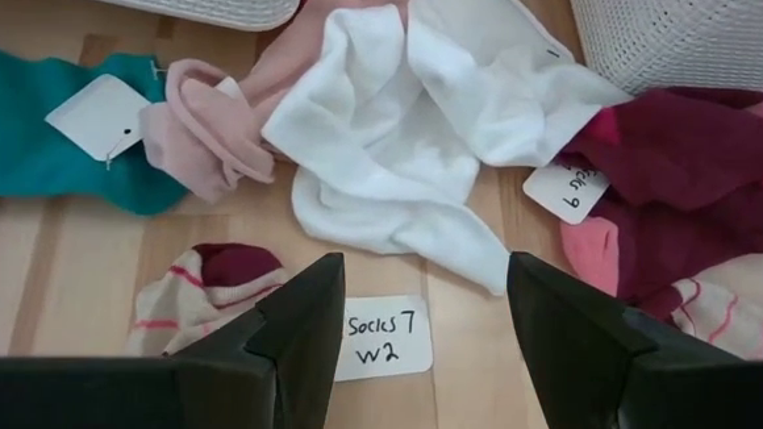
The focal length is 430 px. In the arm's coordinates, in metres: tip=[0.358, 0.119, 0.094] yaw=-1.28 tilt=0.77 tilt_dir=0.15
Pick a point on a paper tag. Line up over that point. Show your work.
Paper tag: pixel (387, 346)
Spot straight below the gripper: (379, 321)
Offset right in the image: about 0.004 m
Offset up in the image: about -0.012 m
Image right, in the arm's axes = (cos(yaw), sin(yaw)) = (cos(-1.28), sin(-1.28)) = (0.287, -0.958)
Image up, in the arm's axes = (-sin(yaw), cos(yaw)) = (0.958, 0.287)
Move = offset right * image right + offset up * image up = 0.004 * (0.287, -0.958) + (-0.012) * (0.958, 0.287) = (-0.010, -0.007) m
Target = tip + move = (0.358, 0.119) + (-0.010, -0.007) = (0.348, 0.112) m
Distance to move = sqrt((-0.010)^2 + (-0.007)^2) = 0.012 m
Lined up before moving (within 0.02 m)? 0.012 < 0.02, so yes
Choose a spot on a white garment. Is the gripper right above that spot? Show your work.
White garment: pixel (443, 98)
Spot straight below the gripper: (379, 321)
Offset right in the image: about 0.027 m
Offset up in the image: about 0.100 m
Image right, in the arm's axes = (cos(yaw), sin(yaw)) = (cos(-1.28), sin(-1.28)) = (0.287, -0.958)
Image up, in the arm's axes = (-sin(yaw), cos(yaw)) = (0.958, 0.287)
Move = offset right * image right + offset up * image up = 0.027 * (0.287, -0.958) + 0.100 * (0.958, 0.287) = (0.104, 0.003) m
Target = tip + move = (0.358, 0.119) + (0.104, 0.003) = (0.462, 0.122) m
Distance to move = sqrt(0.104^2 + 0.003^2) = 0.104 m
Lined up (within 0.02 m)? 0.104 >= 0.02, so no
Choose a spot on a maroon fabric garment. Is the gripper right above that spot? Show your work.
Maroon fabric garment: pixel (697, 159)
Spot straight below the gripper: (379, 321)
Offset right in the image: about 0.164 m
Offset up in the image: about 0.079 m
Image right, in the arm's axes = (cos(yaw), sin(yaw)) = (cos(-1.28), sin(-1.28)) = (0.287, -0.958)
Image up, in the arm's axes = (-sin(yaw), cos(yaw)) = (0.958, 0.287)
Move = offset right * image right + offset up * image up = 0.164 * (0.287, -0.958) + 0.079 * (0.958, 0.287) = (0.123, -0.134) m
Target = tip + move = (0.358, 0.119) + (0.123, -0.134) = (0.481, -0.015) m
Distance to move = sqrt(0.123^2 + (-0.134)^2) = 0.182 m
Lined up (within 0.02 m)? 0.182 >= 0.02, so no
